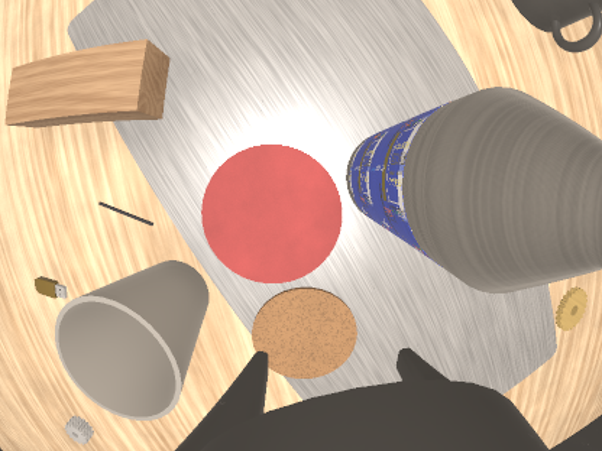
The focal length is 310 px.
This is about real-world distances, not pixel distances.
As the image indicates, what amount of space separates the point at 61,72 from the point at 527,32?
39.3cm

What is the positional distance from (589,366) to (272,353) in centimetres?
43.1

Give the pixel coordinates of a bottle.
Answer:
(510, 194)

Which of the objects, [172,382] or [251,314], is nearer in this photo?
[172,382]

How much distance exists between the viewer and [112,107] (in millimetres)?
170

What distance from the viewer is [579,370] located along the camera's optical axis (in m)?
0.268

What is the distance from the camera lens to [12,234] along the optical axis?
224mm

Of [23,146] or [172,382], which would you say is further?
[23,146]

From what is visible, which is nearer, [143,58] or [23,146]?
[143,58]

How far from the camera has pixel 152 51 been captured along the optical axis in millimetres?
174

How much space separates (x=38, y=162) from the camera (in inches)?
8.41

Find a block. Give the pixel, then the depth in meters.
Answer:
(90, 86), 0.166 meters

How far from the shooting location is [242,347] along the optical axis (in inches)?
9.68

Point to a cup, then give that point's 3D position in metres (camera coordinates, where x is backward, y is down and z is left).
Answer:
(126, 349), at (-0.184, 0.086, 0.122)

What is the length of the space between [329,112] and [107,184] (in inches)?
7.19

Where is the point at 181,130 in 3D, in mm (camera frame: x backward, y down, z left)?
(-214, -71, 88)

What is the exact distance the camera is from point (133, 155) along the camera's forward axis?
21.6cm

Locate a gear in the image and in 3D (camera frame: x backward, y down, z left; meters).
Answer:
(572, 314), at (-0.245, 0.091, -0.301)

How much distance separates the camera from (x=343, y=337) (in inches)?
9.48

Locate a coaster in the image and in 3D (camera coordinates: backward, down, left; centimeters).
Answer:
(271,213), at (-22.3, -0.9, 2.1)

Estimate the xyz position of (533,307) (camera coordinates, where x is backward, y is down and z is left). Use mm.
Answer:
(-247, 77, -233)

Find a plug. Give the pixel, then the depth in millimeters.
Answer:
[49,288], 226 millimeters

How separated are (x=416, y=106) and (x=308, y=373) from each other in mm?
232
